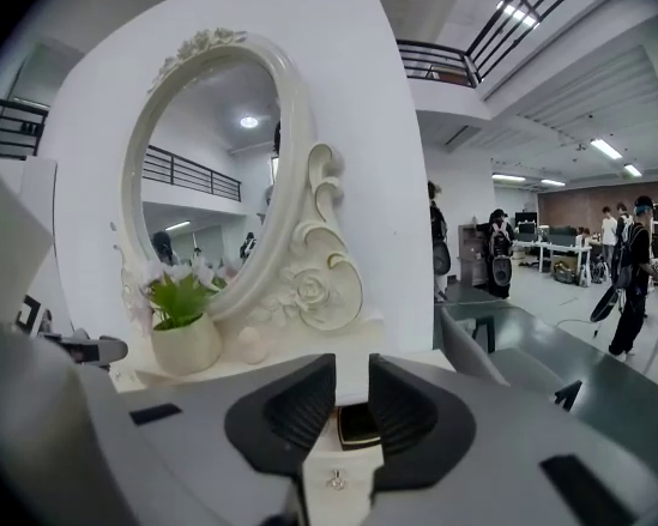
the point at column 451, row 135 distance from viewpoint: 2161 mm
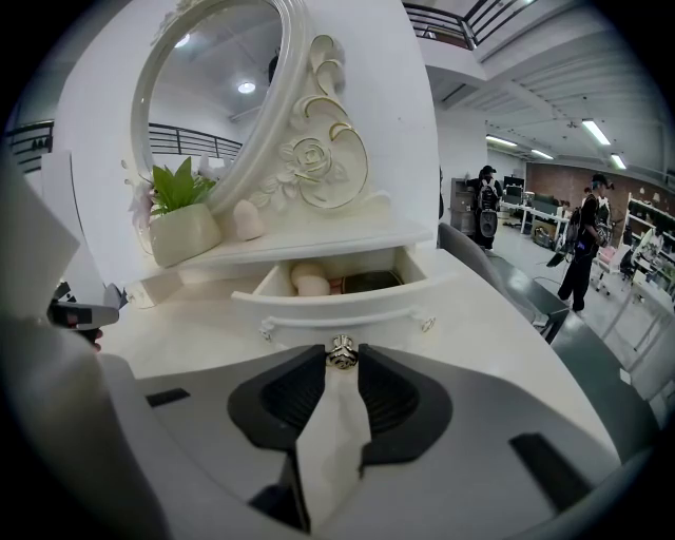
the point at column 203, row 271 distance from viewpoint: 313 mm
